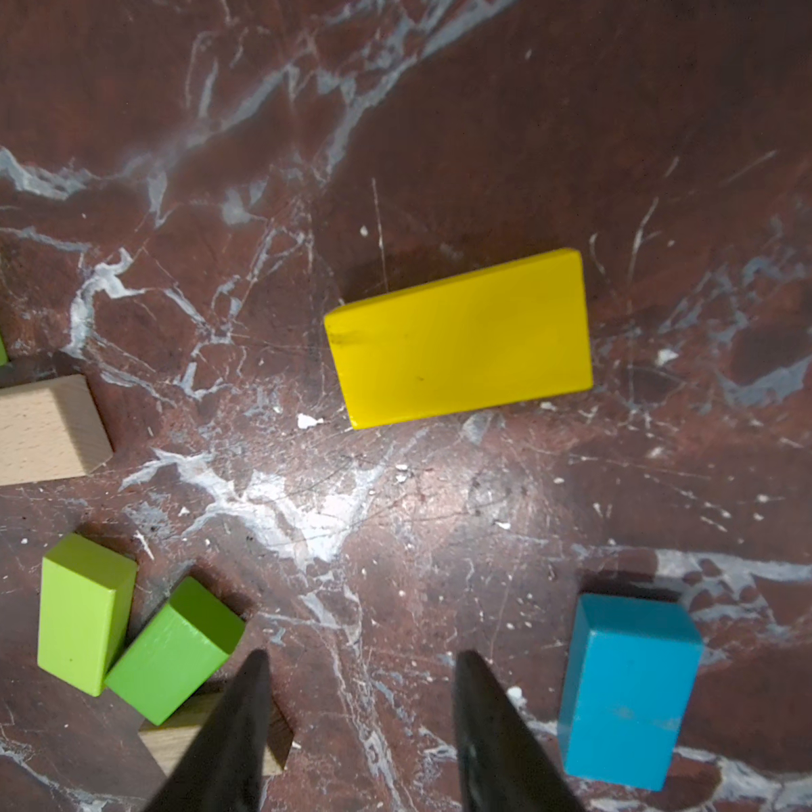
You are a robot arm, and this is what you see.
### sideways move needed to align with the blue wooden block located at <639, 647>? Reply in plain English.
Roughly 78 mm right.

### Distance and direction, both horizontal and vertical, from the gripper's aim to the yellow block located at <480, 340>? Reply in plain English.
Translate 28 mm right and 53 mm up.

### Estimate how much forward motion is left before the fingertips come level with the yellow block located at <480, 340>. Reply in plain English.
42 mm forward.

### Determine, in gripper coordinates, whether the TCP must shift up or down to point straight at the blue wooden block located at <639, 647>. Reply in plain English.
Shift down.

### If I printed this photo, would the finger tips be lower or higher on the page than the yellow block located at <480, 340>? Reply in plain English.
The finger tips are lower in the photo.

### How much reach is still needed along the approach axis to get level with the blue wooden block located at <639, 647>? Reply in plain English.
26 mm ahead.

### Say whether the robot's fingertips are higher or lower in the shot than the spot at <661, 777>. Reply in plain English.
The robot's fingertips are higher in the shot.

